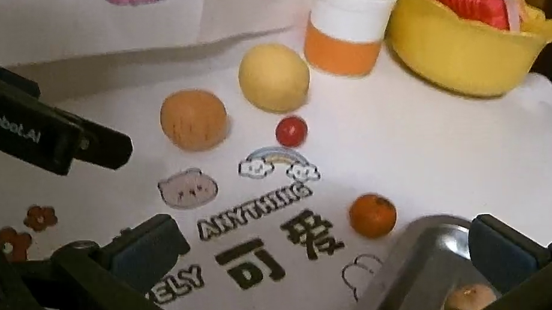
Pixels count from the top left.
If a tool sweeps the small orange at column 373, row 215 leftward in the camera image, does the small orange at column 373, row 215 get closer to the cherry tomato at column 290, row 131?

yes

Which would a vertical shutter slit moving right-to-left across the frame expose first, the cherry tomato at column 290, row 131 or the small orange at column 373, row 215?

the small orange

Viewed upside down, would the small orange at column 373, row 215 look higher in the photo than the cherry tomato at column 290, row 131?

yes

